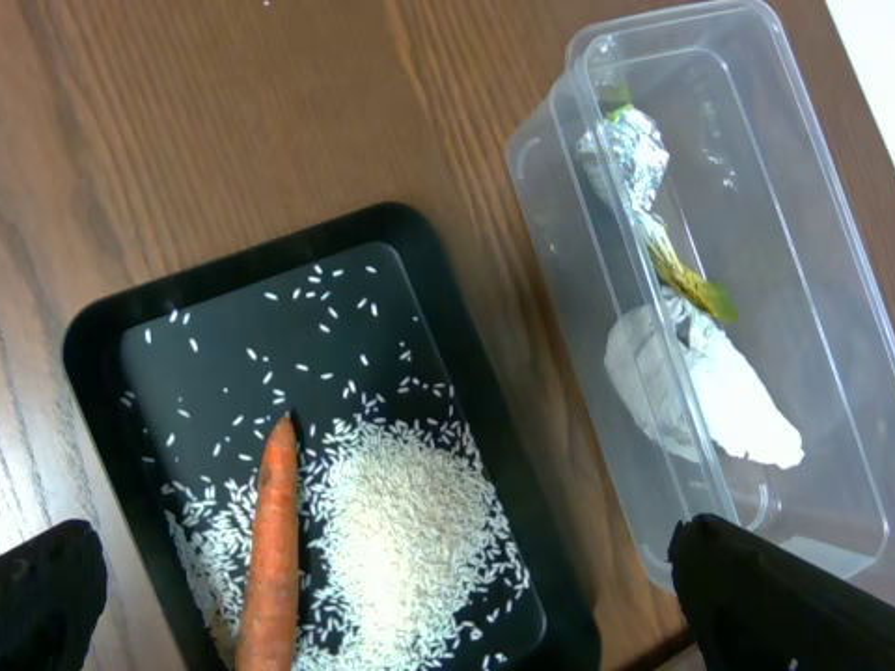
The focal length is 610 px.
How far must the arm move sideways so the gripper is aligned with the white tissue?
right by 20.9 centimeters
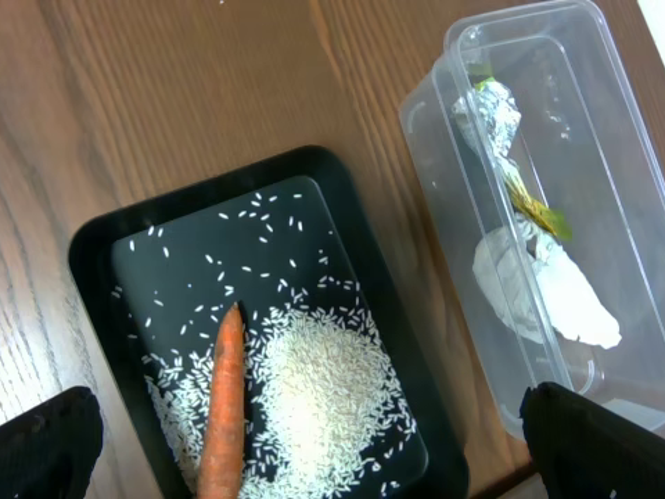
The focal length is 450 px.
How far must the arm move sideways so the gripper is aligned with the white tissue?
right by 21.0 centimeters
